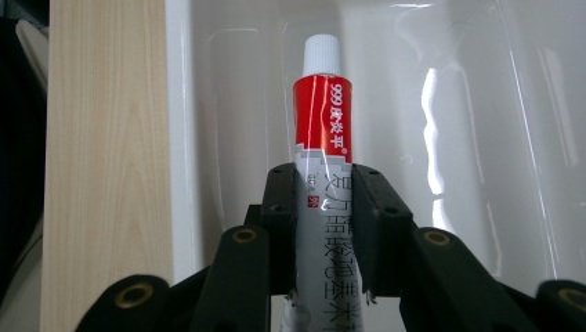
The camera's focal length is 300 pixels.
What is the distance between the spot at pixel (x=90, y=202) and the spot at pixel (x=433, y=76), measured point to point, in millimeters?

253 mm

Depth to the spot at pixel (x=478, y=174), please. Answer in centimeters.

19.0 cm

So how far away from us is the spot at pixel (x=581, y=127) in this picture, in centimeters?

17.2 cm

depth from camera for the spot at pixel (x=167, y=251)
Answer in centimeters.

20.3 cm

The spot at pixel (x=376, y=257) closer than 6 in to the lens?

yes

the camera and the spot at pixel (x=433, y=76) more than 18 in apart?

no

